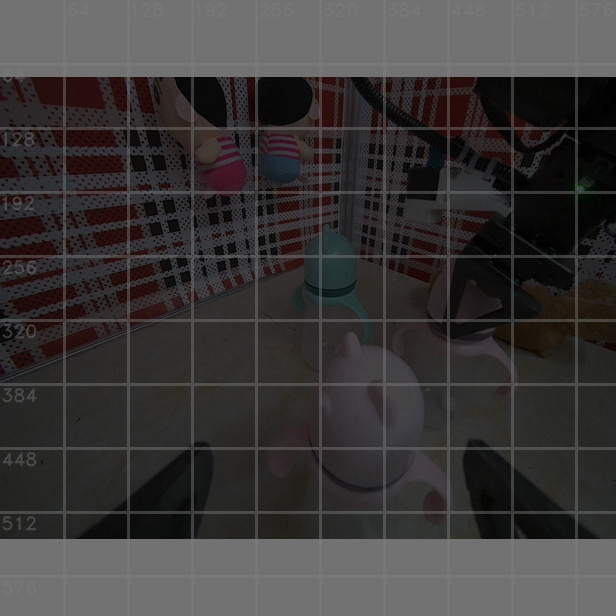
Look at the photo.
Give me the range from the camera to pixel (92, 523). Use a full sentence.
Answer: The range from the camera to pixel (92, 523) is 26 centimetres.
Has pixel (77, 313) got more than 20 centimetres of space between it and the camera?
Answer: Yes
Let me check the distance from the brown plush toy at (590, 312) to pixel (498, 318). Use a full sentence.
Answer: In the real scene, the brown plush toy at (590, 312) and pixel (498, 318) are separated by 30 centimetres, point to point.
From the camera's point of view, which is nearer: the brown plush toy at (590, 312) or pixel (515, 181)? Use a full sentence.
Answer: Comparing how far the brown plush toy at (590, 312) and pixel (515, 181) are from the camera, the nearer is pixel (515, 181).
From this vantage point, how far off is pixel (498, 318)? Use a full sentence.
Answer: The z-distance from the camera to pixel (498, 318) is 20 centimetres.
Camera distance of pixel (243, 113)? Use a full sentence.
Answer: The z-distance from the camera to pixel (243, 113) is 53 centimetres.
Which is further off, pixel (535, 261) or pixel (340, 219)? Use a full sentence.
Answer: Checking pixel (535, 261) against pixel (340, 219), the farther from the camera turns out to be pixel (340, 219).
